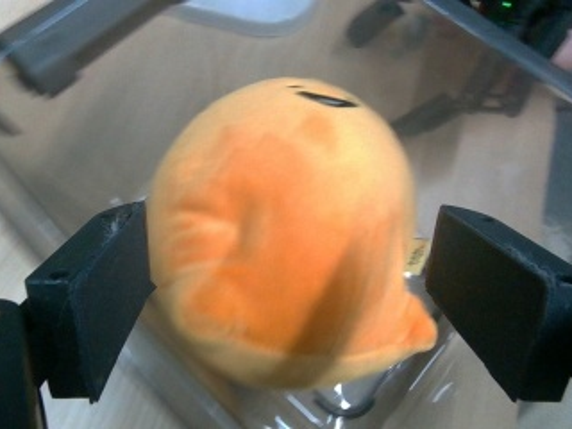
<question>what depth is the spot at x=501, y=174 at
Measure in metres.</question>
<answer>That's 0.279 m.</answer>
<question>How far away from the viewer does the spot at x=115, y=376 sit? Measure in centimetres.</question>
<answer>Around 21.0 cm.</answer>
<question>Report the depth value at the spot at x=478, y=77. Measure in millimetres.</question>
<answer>238 mm or so.</answer>
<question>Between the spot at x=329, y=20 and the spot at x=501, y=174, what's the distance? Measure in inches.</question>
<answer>My estimate is 6.8 in.</answer>
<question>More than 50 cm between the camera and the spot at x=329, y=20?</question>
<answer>No</answer>
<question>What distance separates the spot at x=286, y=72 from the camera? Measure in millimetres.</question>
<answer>Depth: 291 mm.</answer>
